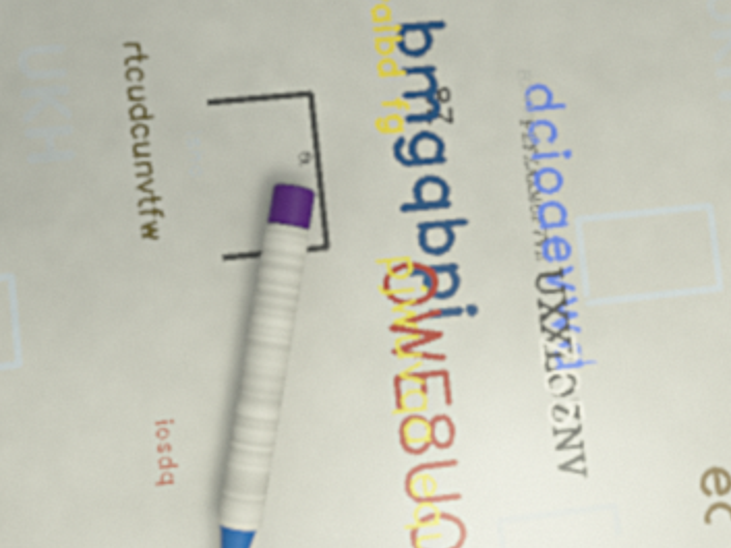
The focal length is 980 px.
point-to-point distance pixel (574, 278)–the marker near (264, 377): 117mm.
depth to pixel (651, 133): 357mm.
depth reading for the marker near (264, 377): 325mm.
